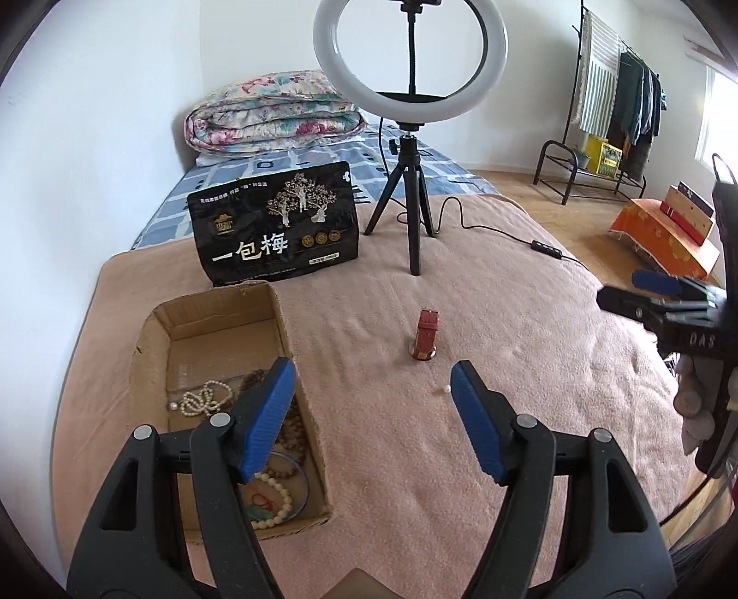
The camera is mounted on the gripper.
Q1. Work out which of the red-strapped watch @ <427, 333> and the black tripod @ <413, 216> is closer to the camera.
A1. the red-strapped watch

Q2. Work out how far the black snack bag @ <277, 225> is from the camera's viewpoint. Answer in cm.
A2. ~38.2 cm

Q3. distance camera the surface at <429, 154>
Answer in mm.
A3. ~992 mm

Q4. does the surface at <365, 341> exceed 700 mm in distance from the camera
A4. no

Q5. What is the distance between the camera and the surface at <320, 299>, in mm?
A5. ~384 mm

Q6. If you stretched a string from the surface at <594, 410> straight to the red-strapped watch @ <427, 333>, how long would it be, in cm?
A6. ~24.9 cm

